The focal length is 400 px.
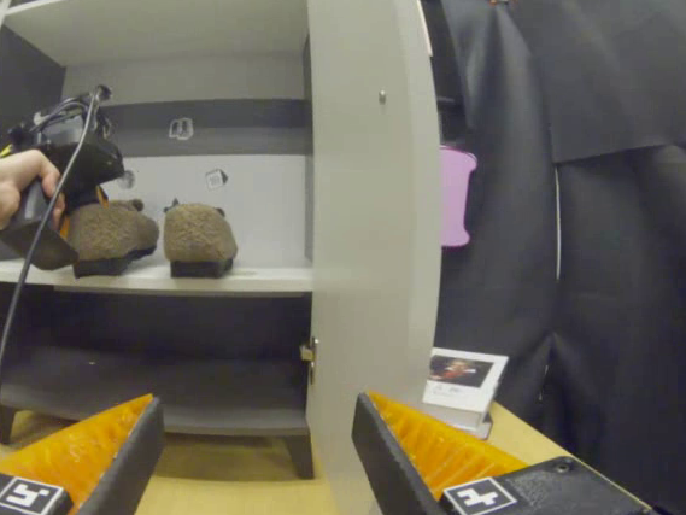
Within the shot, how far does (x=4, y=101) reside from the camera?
0.372 m

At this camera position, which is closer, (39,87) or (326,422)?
(326,422)

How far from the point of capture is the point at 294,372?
1.903 ft

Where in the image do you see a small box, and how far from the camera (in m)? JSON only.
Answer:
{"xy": [464, 382], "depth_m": 0.610}

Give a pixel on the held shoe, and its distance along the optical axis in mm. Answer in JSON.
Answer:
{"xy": [111, 234], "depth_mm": 351}

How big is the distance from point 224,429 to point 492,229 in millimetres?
889

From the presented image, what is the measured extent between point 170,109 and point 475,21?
3.321 ft

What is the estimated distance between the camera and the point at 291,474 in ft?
1.484

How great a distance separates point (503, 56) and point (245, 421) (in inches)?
49.37

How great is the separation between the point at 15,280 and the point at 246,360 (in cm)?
39.2

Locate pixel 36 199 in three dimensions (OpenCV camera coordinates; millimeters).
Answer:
(-250, -55, 244)

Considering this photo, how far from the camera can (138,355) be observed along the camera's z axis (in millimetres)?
579

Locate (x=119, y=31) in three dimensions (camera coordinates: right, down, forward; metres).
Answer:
(-0.348, -0.437, 0.464)

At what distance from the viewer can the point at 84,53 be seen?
1.666 feet

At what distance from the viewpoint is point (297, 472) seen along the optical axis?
0.458m

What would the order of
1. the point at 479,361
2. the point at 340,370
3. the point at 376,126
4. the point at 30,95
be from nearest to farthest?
the point at 376,126 < the point at 340,370 < the point at 30,95 < the point at 479,361

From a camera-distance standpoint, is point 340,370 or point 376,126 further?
point 340,370

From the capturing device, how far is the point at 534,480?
0.248ft

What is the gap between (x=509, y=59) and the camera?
98.4 centimetres
